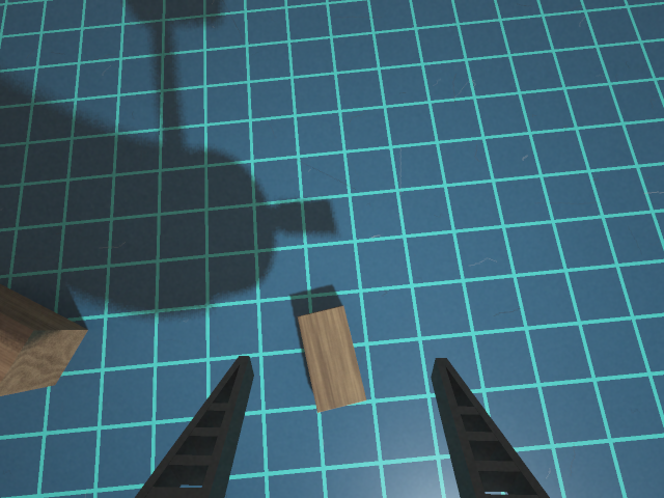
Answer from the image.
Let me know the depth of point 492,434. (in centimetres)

9.9 centimetres

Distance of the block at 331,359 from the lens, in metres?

0.204 metres

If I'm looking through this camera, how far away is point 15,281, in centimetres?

23.8 centimetres

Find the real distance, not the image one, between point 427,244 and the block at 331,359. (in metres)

0.104 metres

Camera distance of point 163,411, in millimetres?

216 millimetres

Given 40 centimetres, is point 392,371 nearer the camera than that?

Yes

